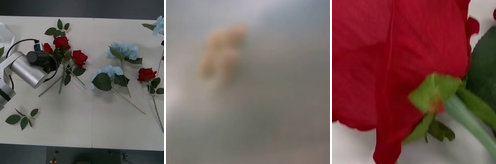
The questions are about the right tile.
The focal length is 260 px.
Depth comparison of the point at (446, 60) and the point at (418, 151): the farther is the point at (418, 151).
The estimated depth of the point at (387, 5) from the camera is 93 mm.
The camera is separated from the point at (407, 129) by 92 mm.
The distance of the point at (387, 5) from the point at (418, 151) is about 82 mm.
Measured from the camera, the point at (456, 10) is 97 mm away.
The camera is separated from the point at (340, 73) by 87 mm.
The point at (446, 60) and the point at (456, 10) sit about 19 mm from each other.
